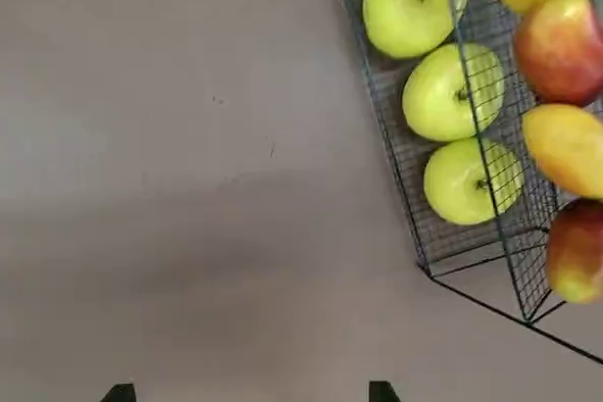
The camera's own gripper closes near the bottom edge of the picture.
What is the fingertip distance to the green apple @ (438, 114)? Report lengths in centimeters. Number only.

40.9

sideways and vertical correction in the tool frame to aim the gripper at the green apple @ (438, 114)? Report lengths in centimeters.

right 19.2 / up 17.1

